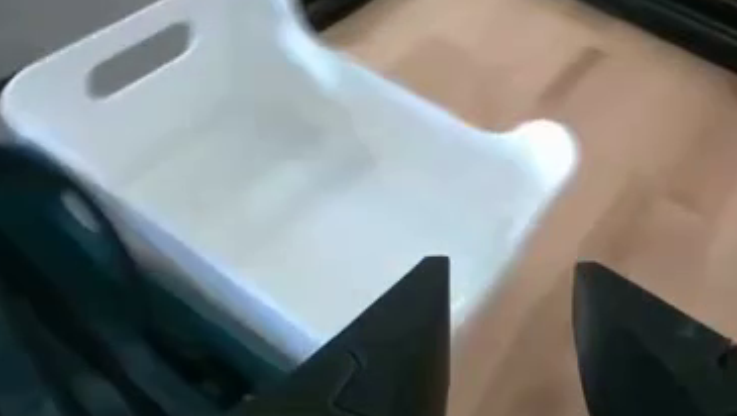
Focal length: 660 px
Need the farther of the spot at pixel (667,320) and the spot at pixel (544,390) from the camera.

The spot at pixel (544,390).

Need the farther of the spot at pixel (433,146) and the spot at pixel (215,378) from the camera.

The spot at pixel (433,146).

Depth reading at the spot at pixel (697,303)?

0.306 meters.

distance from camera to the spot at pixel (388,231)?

0.325 meters.

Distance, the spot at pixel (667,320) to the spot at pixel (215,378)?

0.197 meters.

